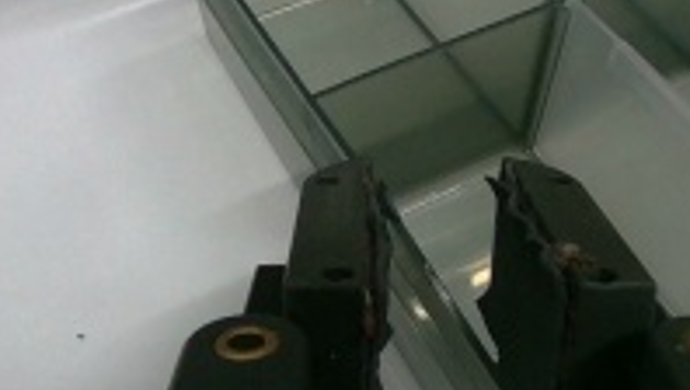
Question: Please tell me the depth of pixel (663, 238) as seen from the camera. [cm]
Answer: Approx. 13.1 cm

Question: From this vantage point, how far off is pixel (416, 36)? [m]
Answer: Approx. 0.180 m

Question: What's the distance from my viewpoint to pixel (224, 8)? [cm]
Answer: Approx. 13.4 cm

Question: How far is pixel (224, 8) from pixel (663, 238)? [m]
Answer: Approx. 0.087 m

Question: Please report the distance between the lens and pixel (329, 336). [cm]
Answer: Approx. 7.2 cm

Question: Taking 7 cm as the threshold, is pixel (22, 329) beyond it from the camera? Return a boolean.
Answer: True

